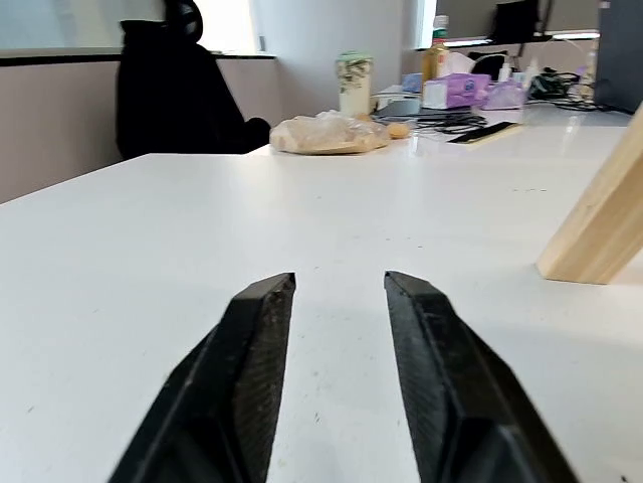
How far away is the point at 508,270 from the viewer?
0.676ft

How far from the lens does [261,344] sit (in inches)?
2.63

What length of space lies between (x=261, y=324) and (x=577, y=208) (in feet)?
0.612

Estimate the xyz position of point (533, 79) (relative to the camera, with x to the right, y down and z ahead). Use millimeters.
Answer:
(581, -518, 871)

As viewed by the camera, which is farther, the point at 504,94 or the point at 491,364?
the point at 504,94

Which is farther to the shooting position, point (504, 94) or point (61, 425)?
point (504, 94)

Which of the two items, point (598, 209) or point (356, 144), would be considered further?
point (356, 144)

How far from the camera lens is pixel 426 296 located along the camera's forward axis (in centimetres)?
7.4

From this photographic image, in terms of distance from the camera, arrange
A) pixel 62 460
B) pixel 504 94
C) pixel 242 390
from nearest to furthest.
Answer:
1. pixel 242 390
2. pixel 62 460
3. pixel 504 94

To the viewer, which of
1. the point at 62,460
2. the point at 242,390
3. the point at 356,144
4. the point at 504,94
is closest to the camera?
the point at 242,390

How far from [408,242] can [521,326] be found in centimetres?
10.6

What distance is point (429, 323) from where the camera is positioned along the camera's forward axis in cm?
6.6

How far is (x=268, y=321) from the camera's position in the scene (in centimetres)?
7.3

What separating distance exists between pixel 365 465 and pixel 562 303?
0.145 meters

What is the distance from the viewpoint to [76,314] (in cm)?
20.3

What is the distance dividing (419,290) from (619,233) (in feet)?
0.491

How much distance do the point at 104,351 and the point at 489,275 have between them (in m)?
0.239

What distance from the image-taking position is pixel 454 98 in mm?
692

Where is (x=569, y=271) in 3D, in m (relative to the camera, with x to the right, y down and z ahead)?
(0.143, 0.006, 0.184)

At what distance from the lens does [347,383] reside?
0.464ft

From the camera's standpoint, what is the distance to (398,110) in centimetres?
78.8

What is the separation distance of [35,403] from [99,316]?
2.48 inches

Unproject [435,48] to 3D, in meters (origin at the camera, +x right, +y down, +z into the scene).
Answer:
(0.252, -0.511, 0.735)
